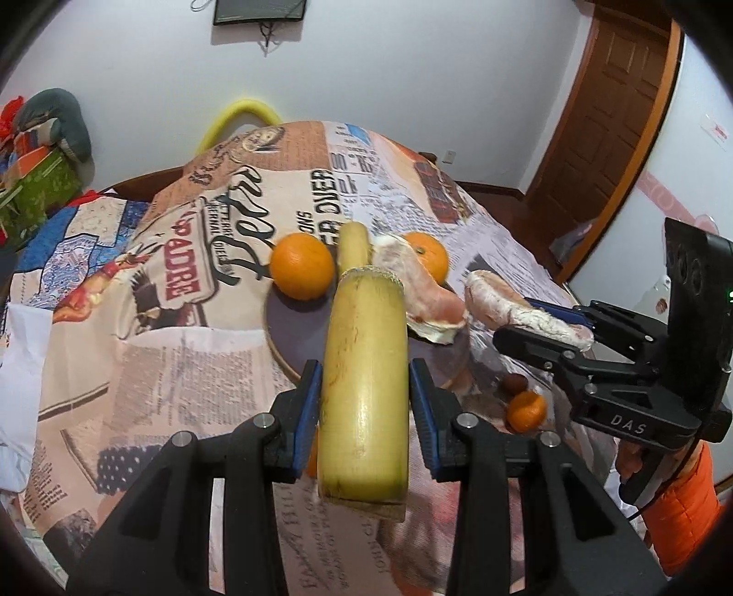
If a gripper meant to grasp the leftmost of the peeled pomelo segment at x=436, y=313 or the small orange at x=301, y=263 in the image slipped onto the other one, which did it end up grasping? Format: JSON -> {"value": "the peeled pomelo segment"}
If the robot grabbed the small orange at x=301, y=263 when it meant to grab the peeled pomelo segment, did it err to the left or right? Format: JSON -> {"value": "left"}
